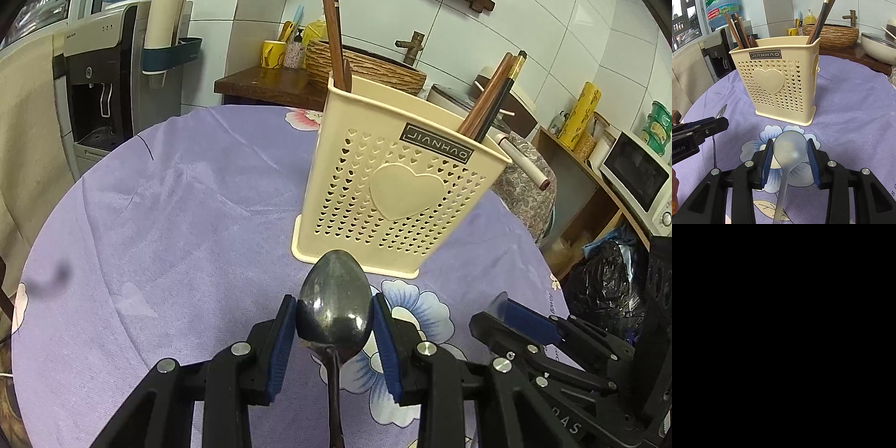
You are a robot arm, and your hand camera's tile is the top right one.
**Taking 9 cm as the threshold, is the table located at (856, 112) beyond it from the camera? Yes or no?**
yes

**How far away from the viewer does the utensil holder located at (784, 88) sit? Measure in centimetres. Number only.**
18.0

**What's the range from the camera to the surface at (754, 55)? Measure in centimetres. Number only.**
15.2

**Tell which is farther away: the surface at (771, 79) or the surface at (744, 111).**
surface at (744, 111)

**Depth estimate for the surface at (766, 16), please. Measure in centimetres. Number only.**
60.7

